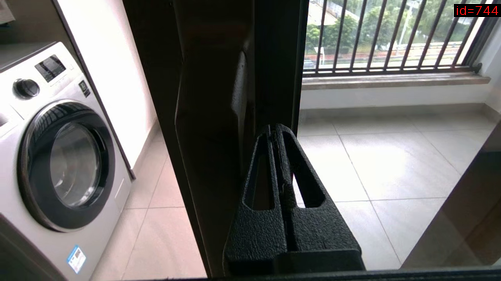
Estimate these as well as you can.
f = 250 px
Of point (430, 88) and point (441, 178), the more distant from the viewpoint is point (430, 88).
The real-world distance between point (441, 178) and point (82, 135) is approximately 1.81 meters.
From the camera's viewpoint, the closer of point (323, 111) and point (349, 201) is point (349, 201).
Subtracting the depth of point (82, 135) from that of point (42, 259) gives -0.19 meters.
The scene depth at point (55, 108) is 0.84 meters.
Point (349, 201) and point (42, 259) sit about 1.31 meters from each other.
